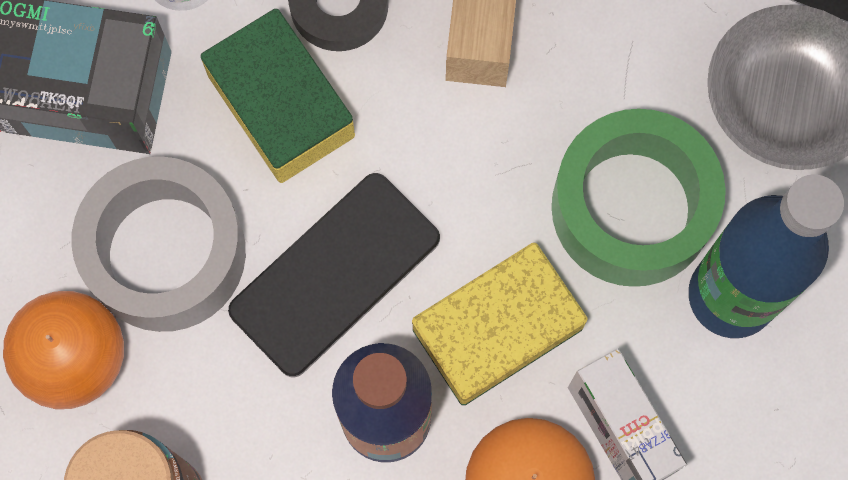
Which of the bottle seen at (765,258) and pixel (789,418) is the camera farther from?

pixel (789,418)

How far back from the lens is the sponge seen at (278,95) (millimeters)?

roughly 1052 mm

Is pixel (229,237) out past 470 mm from the camera? (Y/N)

Y

How far away does pixel (391,451) sit from the point where this was shot (millimeters)?

roughly 975 mm

Camera-to-pixel (392,261) range (millimeters)?

roughly 1057 mm

pixel (303,111) further than 600 mm from cam
(Y/N)

Y

